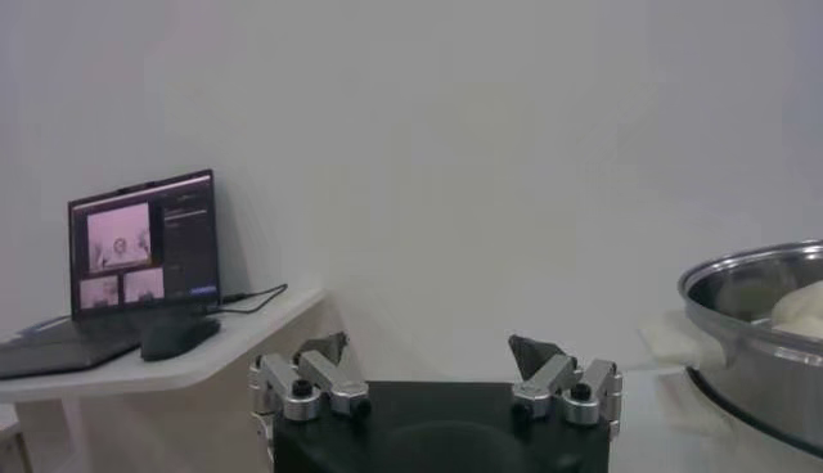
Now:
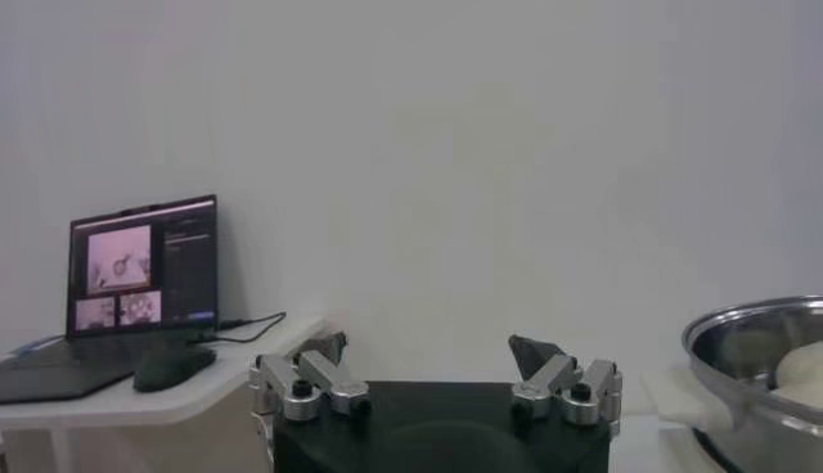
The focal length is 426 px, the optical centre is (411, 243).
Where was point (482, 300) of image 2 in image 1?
[482, 264]
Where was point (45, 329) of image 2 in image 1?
[50, 311]
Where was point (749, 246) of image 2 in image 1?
[746, 200]
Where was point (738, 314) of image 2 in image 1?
[734, 262]
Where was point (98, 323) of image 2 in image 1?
[103, 301]
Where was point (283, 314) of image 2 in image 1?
[285, 286]
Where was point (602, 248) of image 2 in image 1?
[600, 209]
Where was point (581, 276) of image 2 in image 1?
[580, 238]
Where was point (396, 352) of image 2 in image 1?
[398, 320]
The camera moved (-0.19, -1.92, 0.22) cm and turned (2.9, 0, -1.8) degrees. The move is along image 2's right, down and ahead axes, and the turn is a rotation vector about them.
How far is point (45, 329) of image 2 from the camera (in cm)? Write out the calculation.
Same point in image 1: (50, 311)
Lens distortion: small
With the camera's turn undone = (50, 311) rotated by (-2.9, 0, 1.8) degrees = (45, 322)
Parallax in y = 322 - 329 = -7 px, too small to triangulate
Depth by eye: about 94.4 cm
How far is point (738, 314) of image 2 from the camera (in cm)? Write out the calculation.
Same point in image 1: (734, 262)
Lens distortion: small
With the camera's turn undone = (734, 262) rotated by (-2.9, 0, 1.8) degrees = (734, 294)
Parallax in y = 294 - 314 = -20 px
Pixels from centre = 294 - 243 = 51 px
Depth = (focal length * move down - pixels from centre * move ahead) / parallax = (426 * (-1.92) - 51 * 0.22) / (-20) = (-817.92 - 11.22) / (-20) = -829.14 / (-20) = 41.5 cm
